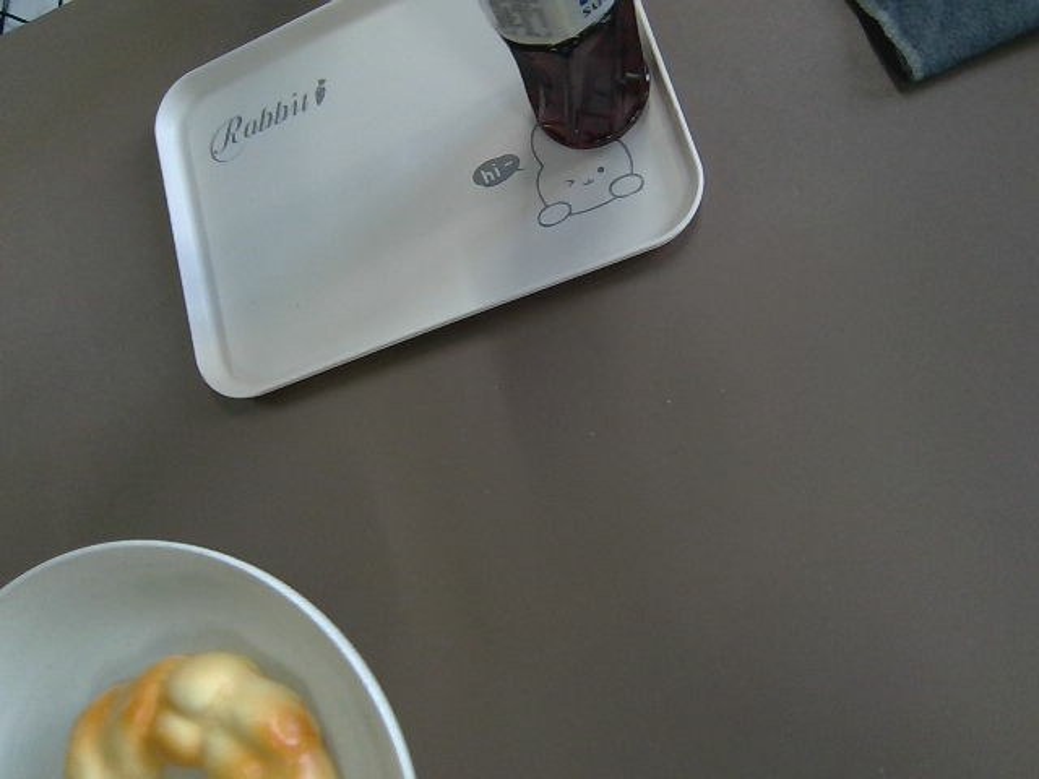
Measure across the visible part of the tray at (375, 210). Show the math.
Real size: about 30.9 cm
Edges: (174, 243), (662, 61)
Size in the image = sqrt((662 - 174)^2 + (243 - 61)^2) = 521 px
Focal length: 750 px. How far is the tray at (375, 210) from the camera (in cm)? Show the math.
Depth = focal length * real size / size in the image = 750 * 30.9 / 521 = 44.5 cm
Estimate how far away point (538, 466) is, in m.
0.39
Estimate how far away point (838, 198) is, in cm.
37.2
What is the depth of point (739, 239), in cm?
38.2
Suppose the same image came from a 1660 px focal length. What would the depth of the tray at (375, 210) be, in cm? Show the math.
Depth = focal length * real size / size in the image = 1660 * 30.9 / 521 = 98.5 cm
